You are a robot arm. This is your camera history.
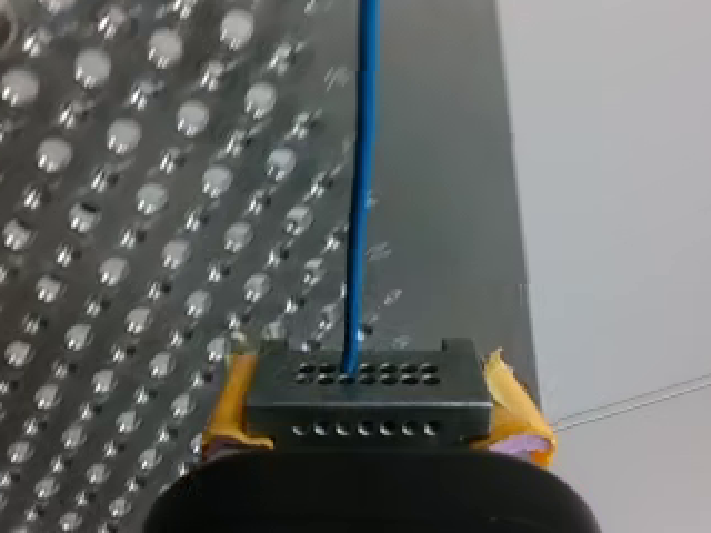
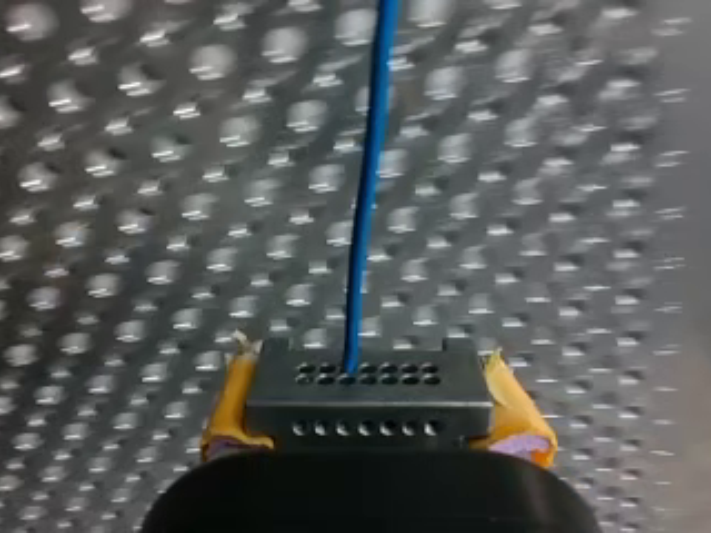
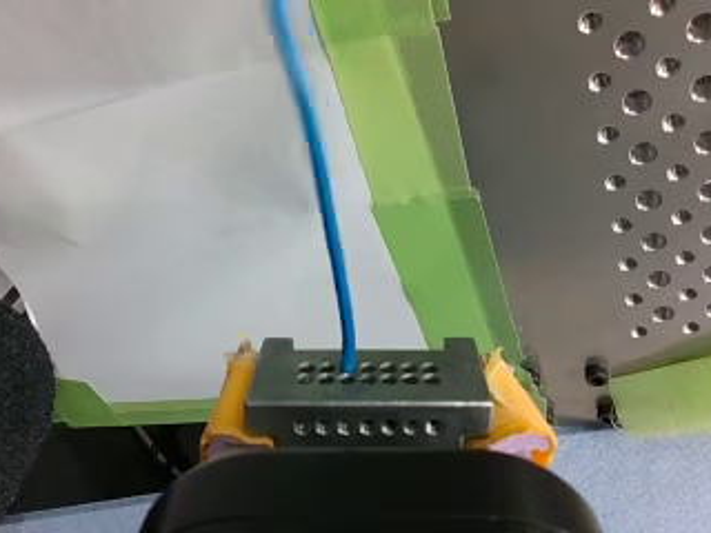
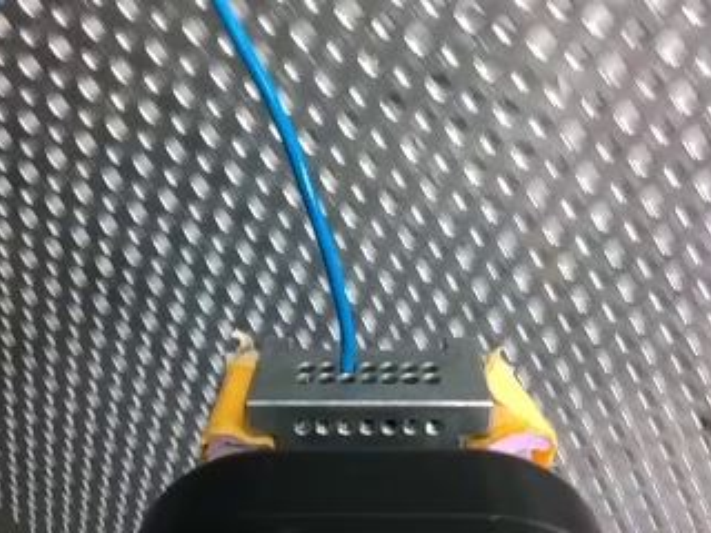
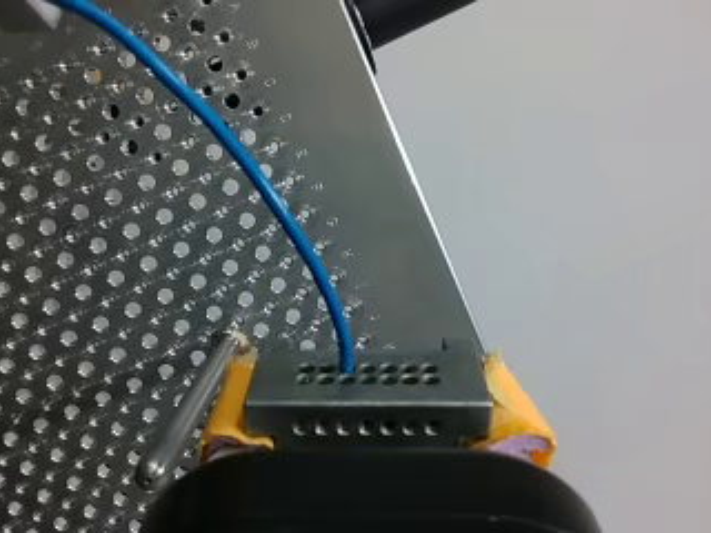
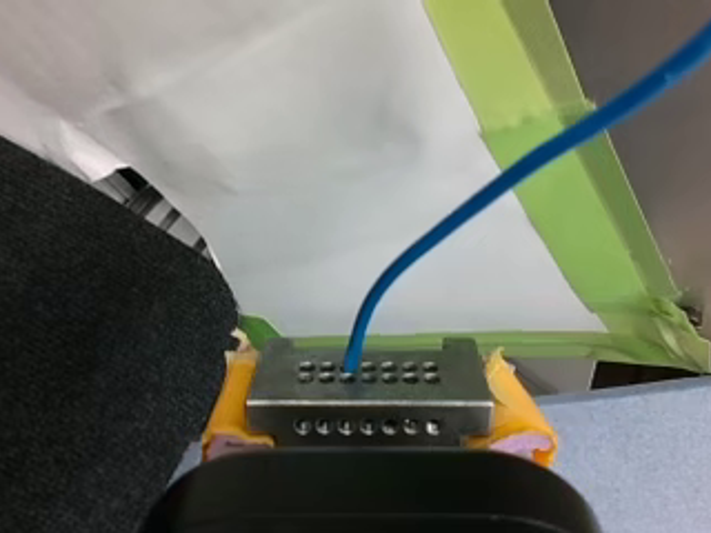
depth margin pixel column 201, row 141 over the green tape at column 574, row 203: 9.8 cm
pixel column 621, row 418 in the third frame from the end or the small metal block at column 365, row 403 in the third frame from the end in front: The small metal block at column 365, row 403 in the third frame from the end
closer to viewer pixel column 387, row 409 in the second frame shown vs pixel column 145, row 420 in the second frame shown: Pixel column 387, row 409 in the second frame shown
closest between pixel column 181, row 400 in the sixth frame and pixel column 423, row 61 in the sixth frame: Pixel column 423, row 61 in the sixth frame
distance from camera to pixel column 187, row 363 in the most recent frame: 45.1 cm
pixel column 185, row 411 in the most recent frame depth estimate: 44.3 cm
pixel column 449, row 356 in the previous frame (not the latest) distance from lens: 11.9 cm
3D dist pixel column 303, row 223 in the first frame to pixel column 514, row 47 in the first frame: 8.3 cm
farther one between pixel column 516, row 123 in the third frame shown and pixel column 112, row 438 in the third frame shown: Pixel column 112, row 438 in the third frame shown
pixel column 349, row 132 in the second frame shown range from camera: 19.3 cm
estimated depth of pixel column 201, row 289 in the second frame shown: 22.1 cm
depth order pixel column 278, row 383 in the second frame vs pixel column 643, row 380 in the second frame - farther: Pixel column 643, row 380 in the second frame
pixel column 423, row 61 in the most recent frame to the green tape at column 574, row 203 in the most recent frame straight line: 8.1 cm
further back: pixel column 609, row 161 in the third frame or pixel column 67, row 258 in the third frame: Pixel column 67, row 258 in the third frame
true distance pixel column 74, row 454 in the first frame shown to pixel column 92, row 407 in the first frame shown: 2.3 cm
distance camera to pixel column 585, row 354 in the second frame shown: 24.7 cm
